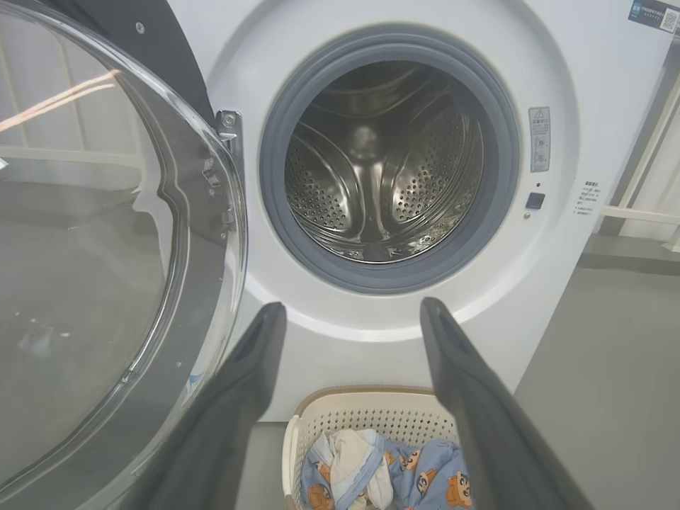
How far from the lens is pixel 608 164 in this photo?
0.433 m

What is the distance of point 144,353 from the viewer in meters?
0.321

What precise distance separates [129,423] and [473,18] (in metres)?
0.523

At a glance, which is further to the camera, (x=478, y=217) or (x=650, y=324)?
(x=650, y=324)

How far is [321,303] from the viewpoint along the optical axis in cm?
52.7

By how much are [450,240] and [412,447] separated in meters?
0.343

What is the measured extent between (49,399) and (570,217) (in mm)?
590

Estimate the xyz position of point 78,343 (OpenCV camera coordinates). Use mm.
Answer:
(-198, 68, 271)

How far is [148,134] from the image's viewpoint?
268mm

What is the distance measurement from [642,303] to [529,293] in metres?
1.034

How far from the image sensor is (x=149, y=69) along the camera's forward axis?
10.57 inches

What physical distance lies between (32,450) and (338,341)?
0.366 metres

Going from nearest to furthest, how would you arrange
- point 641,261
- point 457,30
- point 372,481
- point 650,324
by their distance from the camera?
point 457,30 < point 372,481 < point 650,324 < point 641,261

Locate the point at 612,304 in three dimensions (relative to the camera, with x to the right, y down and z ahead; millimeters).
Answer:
(951, 173, 1137)

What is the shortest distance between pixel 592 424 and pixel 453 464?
0.447 meters

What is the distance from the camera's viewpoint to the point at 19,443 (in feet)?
0.756

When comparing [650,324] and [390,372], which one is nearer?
[390,372]

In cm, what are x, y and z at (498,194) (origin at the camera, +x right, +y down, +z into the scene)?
(21.5, -8.2, 46.3)

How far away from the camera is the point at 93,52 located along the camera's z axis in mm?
213

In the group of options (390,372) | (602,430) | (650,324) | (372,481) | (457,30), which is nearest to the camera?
(457,30)

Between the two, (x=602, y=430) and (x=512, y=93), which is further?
(x=602, y=430)

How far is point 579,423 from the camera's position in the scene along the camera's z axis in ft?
2.250

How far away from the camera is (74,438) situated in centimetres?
26.5
